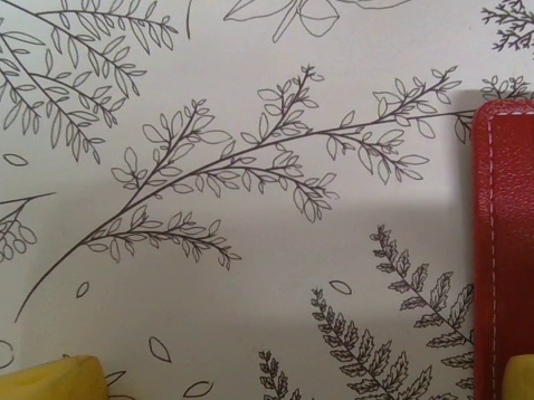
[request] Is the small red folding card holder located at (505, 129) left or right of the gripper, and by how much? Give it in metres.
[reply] right 0.039 m
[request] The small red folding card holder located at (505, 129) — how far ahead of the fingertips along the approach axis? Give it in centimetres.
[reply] 2.2 cm
